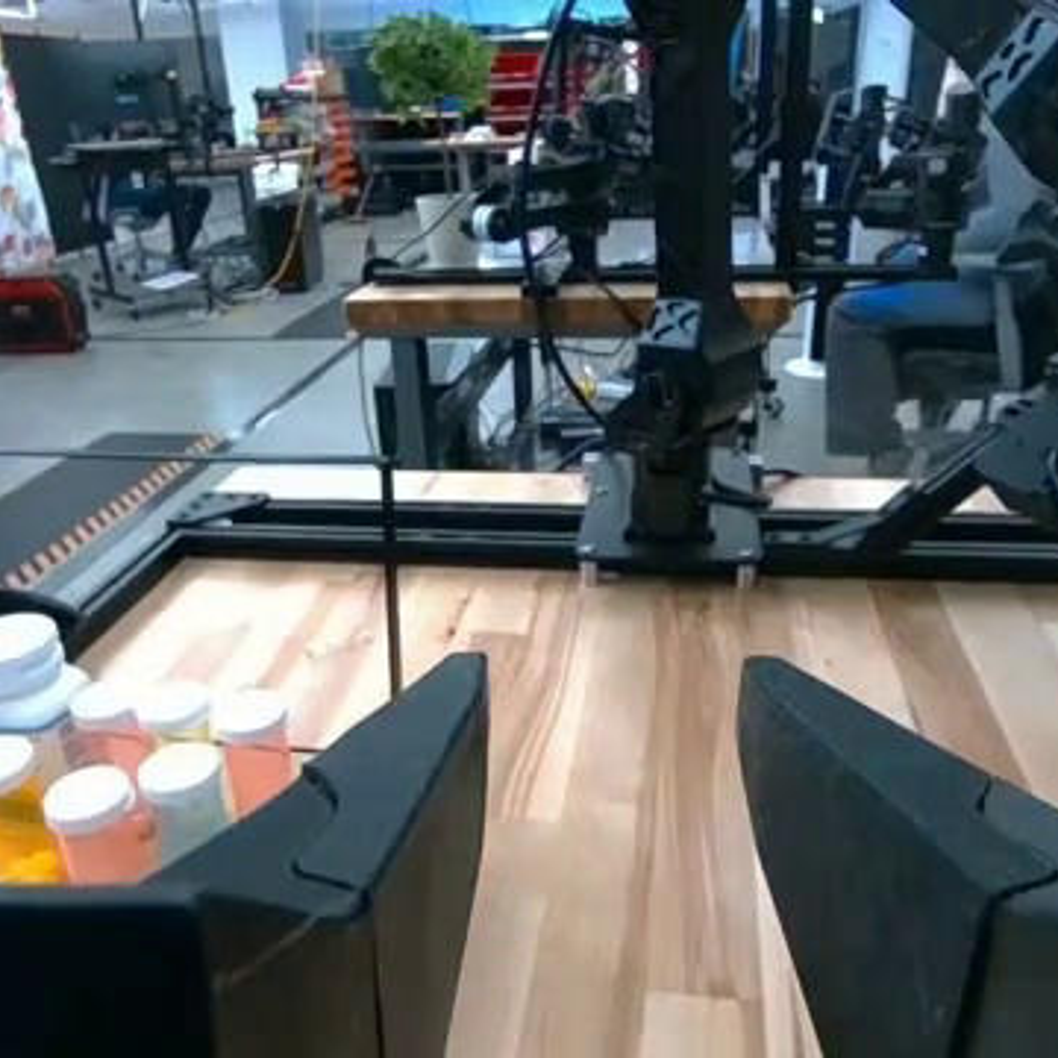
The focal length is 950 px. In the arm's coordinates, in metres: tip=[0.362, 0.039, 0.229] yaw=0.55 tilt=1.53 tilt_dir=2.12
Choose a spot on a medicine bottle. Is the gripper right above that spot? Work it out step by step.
Medicine bottle: at (180, 774)
Where the gripper would land: below the image
Offset right in the image ≈ -0.142 m
Offset up in the image ≈ 0.176 m
Image right, in the arm's axes = (cos(yaw), sin(yaw)) = (cos(0.55), sin(0.55)) = (0.853, 0.523)
Image up, in the arm's axes = (-sin(yaw), cos(yaw)) = (-0.523, 0.853)
Move = offset right · image right + offset up · image up = -0.142 · (0.853, 0.523) + 0.176 · (-0.523, 0.853) = (-0.213, 0.076) m
Goal = tip + move = (0.362, 0.039) + (-0.213, 0.076) = (0.149, 0.115) m
Distance to move = √((-0.213)² + 0.076²) = 0.226 m
Lined up (within 0.02 m)? 0.226 ≥ 0.02, so no
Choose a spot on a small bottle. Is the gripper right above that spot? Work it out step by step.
Small bottle: at (104, 836)
Where the gripper would land: below the image
Offset right in the image ≈ -0.160 m
Offset up in the image ≈ 0.153 m
Image right, in the arm's axes = (cos(yaw), sin(yaw)) = (cos(0.55), sin(0.55)) = (0.853, 0.523)
Image up, in the arm's axes = (-sin(yaw), cos(yaw)) = (-0.523, 0.853)
Move = offset right · image right + offset up · image up = -0.160 · (0.853, 0.523) + 0.153 · (-0.523, 0.853) = (-0.216, 0.047) m
Goal = tip + move = (0.362, 0.039) + (-0.216, 0.047) = (0.146, 0.086) m
Distance to move = √((-0.216)² + 0.047²) = 0.221 m
Lined up (within 0.02 m)? 0.221 ≥ 0.02, so no
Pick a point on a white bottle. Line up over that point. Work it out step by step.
White bottle: at (19, 680)
Where the gripper would land: below the image
Offset right in the image ≈ -0.217 m
Offset up in the image ≈ 0.220 m
Image right, in the arm's axes = (cos(yaw), sin(yaw)) = (cos(0.55), sin(0.55)) = (0.853, 0.523)
Image up, in the arm's axes = (-sin(yaw), cos(yaw)) = (-0.523, 0.853)
Move = offset right · image right + offset up · image up = -0.217 · (0.853, 0.523) + 0.220 · (-0.523, 0.853) = (-0.300, 0.074) m
Goal = tip + move = (0.362, 0.039) + (-0.300, 0.074) = (0.062, 0.113) m
Distance to move = √((-0.300)² + 0.074²) = 0.309 m
Lined up already (within 0.02 m)? 0.309 ≥ 0.02, so no
